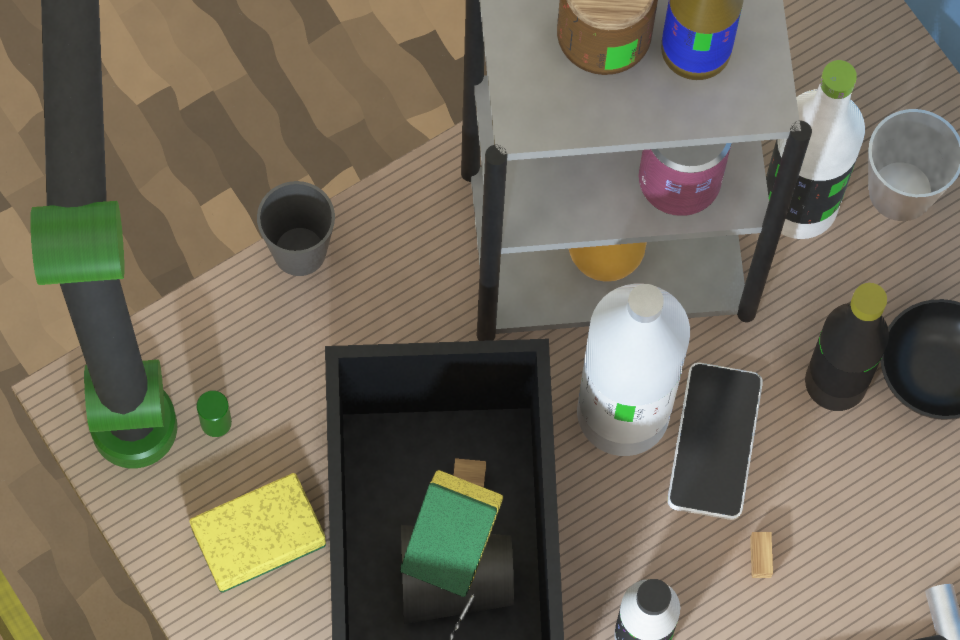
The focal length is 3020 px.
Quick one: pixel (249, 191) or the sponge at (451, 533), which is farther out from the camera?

Pixel (249, 191)

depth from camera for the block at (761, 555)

Approx. 2.79 m

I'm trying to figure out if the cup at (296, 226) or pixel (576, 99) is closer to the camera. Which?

Pixel (576, 99)

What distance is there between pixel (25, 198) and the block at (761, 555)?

Approx. 1.35 m

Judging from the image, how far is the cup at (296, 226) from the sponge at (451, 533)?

Approx. 0.40 m

